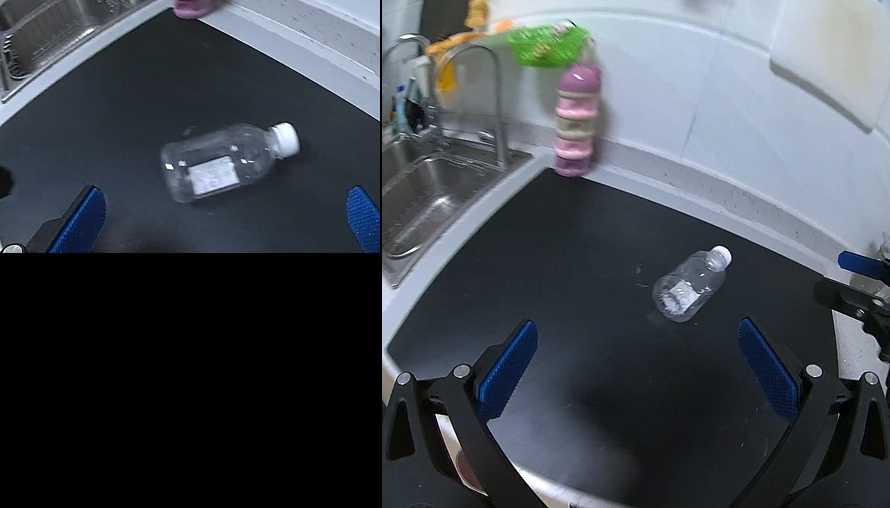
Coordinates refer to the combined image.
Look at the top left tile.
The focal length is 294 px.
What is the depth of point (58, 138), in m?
0.360
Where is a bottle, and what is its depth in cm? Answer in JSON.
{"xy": [225, 162], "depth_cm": 29.0}
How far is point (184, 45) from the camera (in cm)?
45.2
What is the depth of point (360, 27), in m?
0.346
